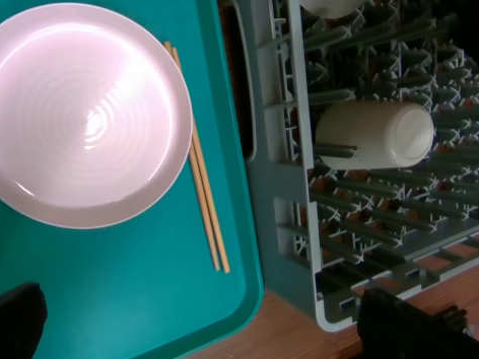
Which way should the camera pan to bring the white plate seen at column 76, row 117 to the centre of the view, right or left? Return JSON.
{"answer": "left"}

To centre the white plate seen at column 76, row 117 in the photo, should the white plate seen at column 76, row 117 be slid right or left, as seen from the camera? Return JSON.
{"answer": "right"}

